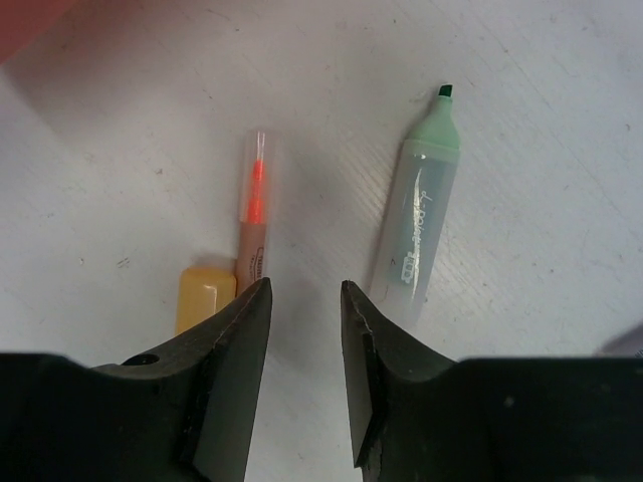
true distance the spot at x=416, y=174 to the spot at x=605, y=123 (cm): 9
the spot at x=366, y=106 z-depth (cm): 17
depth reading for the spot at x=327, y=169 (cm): 17
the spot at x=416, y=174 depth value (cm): 16
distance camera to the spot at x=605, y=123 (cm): 17
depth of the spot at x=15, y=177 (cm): 17
